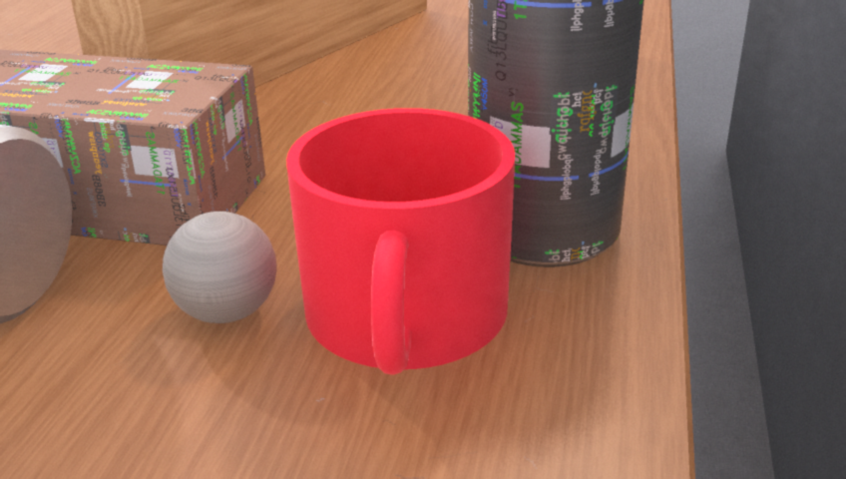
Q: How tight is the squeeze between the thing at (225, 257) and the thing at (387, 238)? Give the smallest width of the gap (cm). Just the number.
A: 0.9
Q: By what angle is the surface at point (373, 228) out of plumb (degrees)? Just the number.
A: 0
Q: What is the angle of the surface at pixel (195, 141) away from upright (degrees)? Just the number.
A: 0
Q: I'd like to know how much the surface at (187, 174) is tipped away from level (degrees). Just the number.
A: 90
